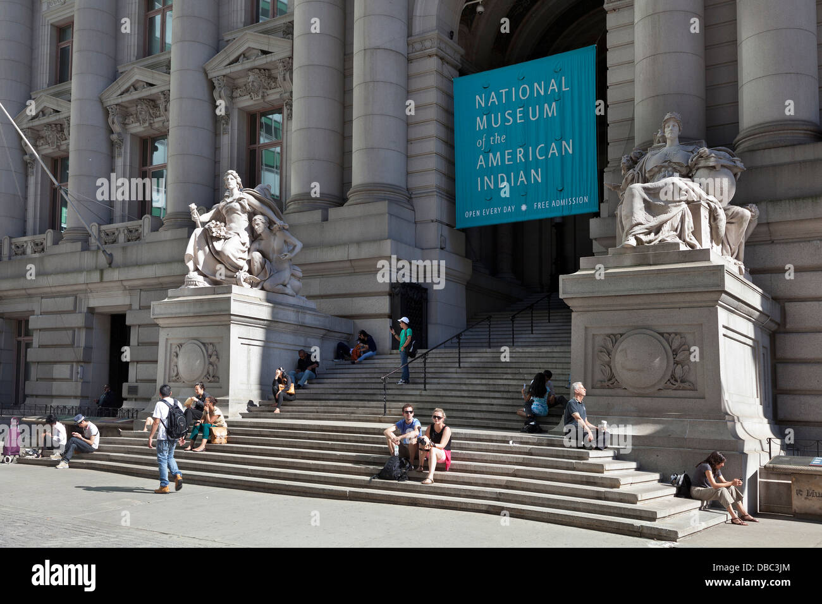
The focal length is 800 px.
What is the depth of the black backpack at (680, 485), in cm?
1176.6
